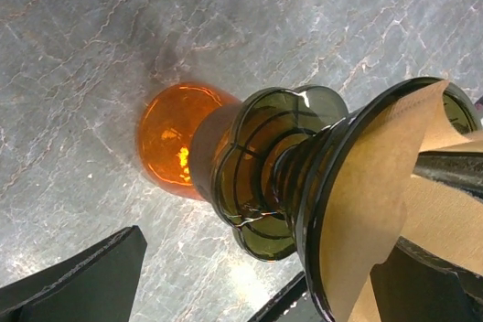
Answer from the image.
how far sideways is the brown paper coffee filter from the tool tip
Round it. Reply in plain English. In the left-right direction, the brown paper coffee filter is displaced from the claw by 0.04 metres right.
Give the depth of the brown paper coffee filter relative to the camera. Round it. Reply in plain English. From the lens, the brown paper coffee filter is about 0.11 metres away.
